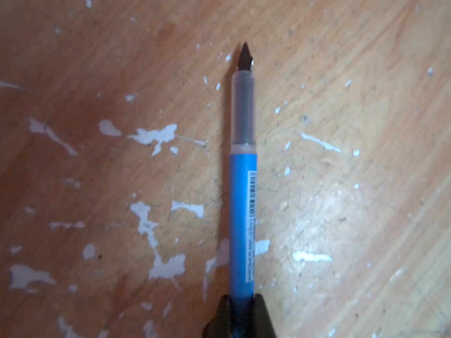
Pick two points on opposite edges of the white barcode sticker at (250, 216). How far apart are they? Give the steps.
Real size: about 4.2 cm
Opposite edges: (249, 282), (252, 171)
Size in the image = sqrt((252 - 249)^2 + (282 - 171)^2) = 111 px
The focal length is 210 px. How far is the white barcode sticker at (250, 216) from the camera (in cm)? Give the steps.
Depth = focal length * real size / size in the image = 210 * 4.2 / 111 = 7.9 cm
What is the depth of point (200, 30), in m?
0.095
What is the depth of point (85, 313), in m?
0.096
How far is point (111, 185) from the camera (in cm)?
9.5
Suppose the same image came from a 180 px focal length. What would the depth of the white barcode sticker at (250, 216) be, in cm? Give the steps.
Depth = focal length * real size / size in the image = 180 * 4.2 / 111 = 6.8 cm
